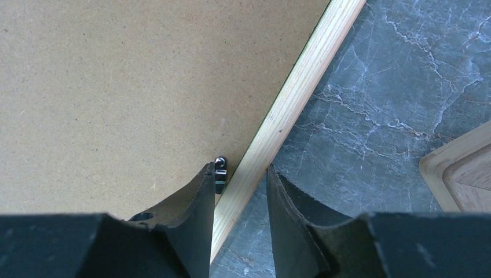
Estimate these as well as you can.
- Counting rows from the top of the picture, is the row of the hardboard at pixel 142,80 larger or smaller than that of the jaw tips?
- The row number is smaller for the hardboard at pixel 142,80.
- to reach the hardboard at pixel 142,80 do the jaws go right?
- No.
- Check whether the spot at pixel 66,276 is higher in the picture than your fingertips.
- No.
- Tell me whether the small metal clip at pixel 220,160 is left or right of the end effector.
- My answer: left.
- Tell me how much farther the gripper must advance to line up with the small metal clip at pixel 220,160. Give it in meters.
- Roughly 0.006 m.
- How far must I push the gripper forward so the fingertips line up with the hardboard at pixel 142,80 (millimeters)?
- Estimated 40 mm.
